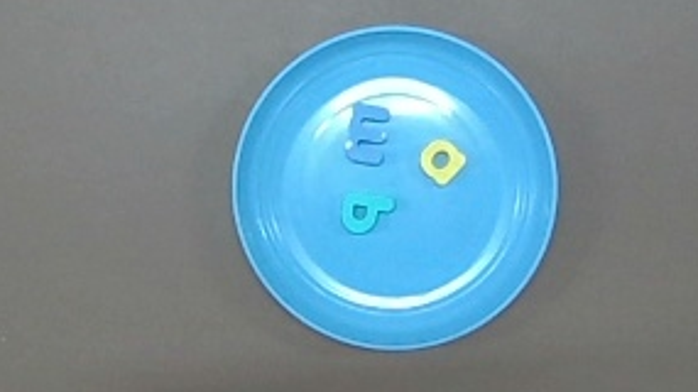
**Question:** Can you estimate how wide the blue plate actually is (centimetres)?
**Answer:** 19.7

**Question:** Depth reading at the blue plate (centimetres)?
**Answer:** 58.8

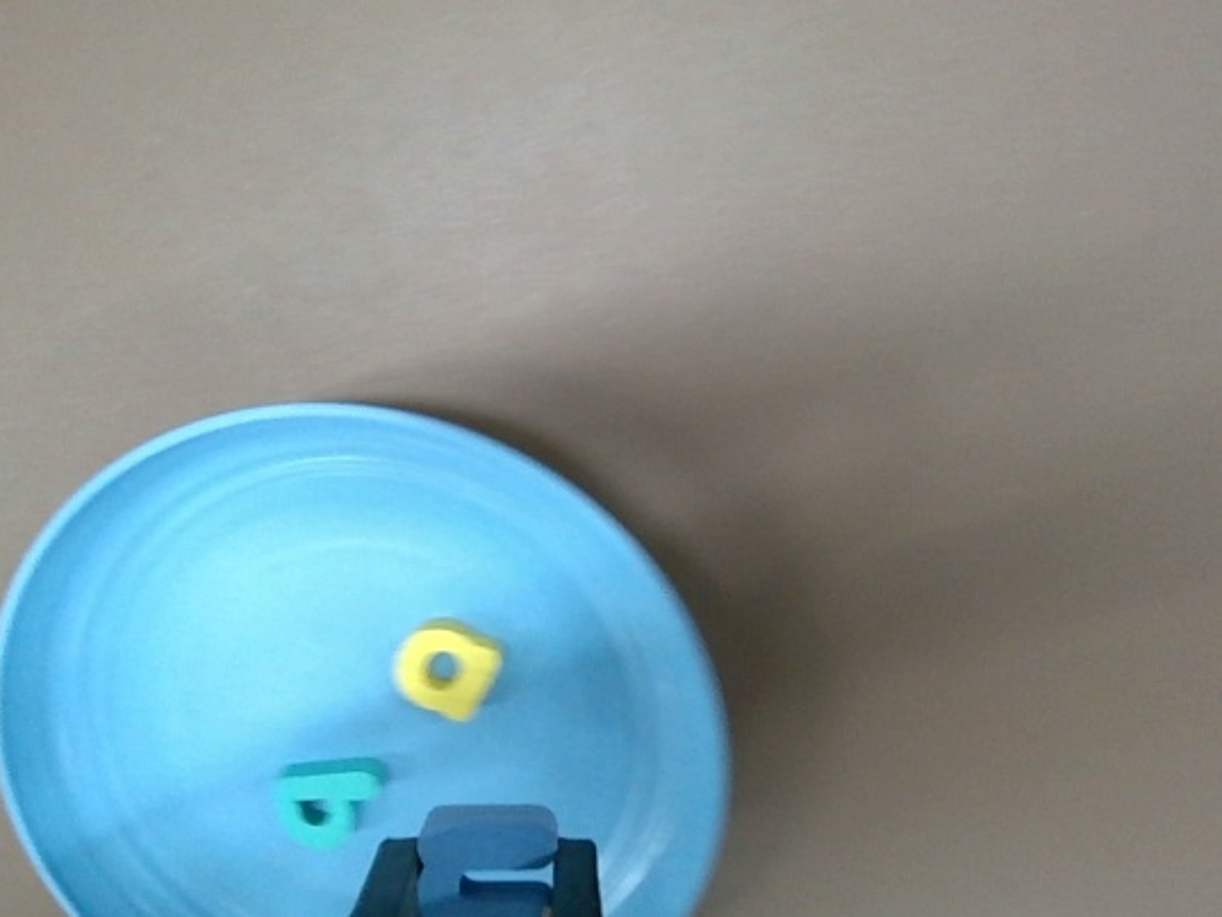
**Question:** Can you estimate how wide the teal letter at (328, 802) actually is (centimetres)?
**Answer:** 2.5

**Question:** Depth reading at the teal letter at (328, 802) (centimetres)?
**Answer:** 25.3

